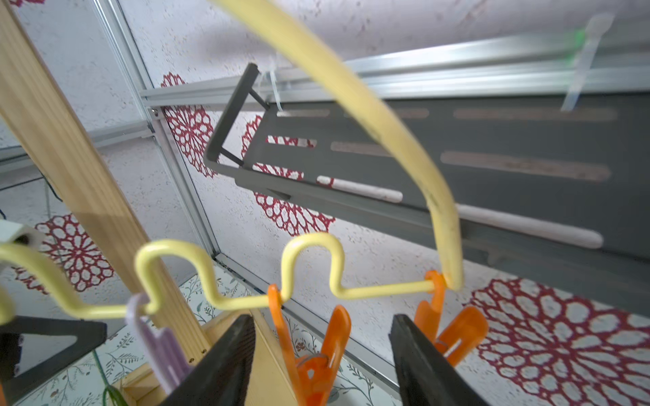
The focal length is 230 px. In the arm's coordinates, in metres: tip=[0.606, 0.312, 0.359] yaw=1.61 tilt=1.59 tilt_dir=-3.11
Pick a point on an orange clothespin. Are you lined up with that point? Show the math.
Orange clothespin: at (466, 330)
Going straight down, the gripper lands at: (333, 380)
Gap right in the image ≈ 0.065 m
Gap up in the image ≈ 0.008 m
Image right, in the arm's axes = (cos(yaw), sin(yaw)) = (cos(1.61), sin(1.61)) = (-0.039, 0.999)
Image up, in the arm's axes = (-sin(yaw), cos(yaw)) = (-0.999, -0.039)
Move = gap right × image right + gap up × image up = 0.065 × (-0.039, 0.999) + 0.008 × (-0.999, -0.039) = (-0.011, 0.065) m
Target = tip + move = (0.606, 0.312) + (-0.011, 0.065) = (0.595, 0.377) m
Distance to move = √((-0.011)² + 0.065²) = 0.066 m
Lined up (within 0.02 m)? 0.066 ≥ 0.02, so no
